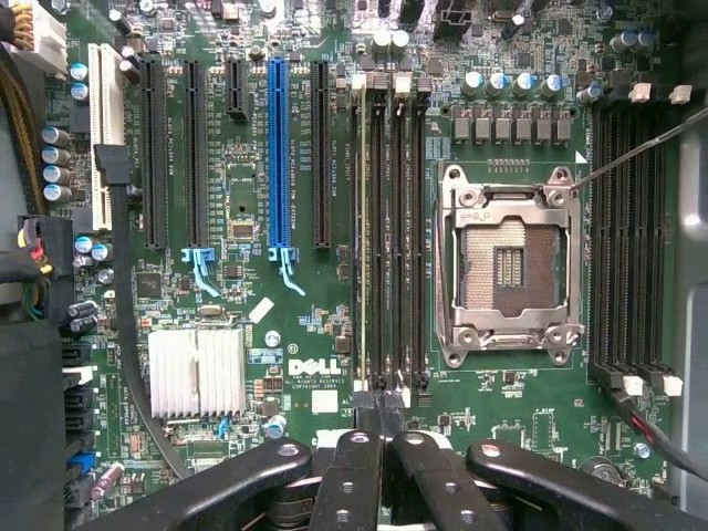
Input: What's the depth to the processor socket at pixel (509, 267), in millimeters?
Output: 224 mm
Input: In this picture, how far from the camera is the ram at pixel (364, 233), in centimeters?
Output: 21.8 cm
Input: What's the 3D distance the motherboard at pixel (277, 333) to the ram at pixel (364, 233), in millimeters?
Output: 67 mm
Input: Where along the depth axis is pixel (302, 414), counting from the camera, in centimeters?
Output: 22.4 cm
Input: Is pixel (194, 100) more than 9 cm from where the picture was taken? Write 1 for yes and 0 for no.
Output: 1
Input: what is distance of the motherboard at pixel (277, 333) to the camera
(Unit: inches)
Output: 8.7 in
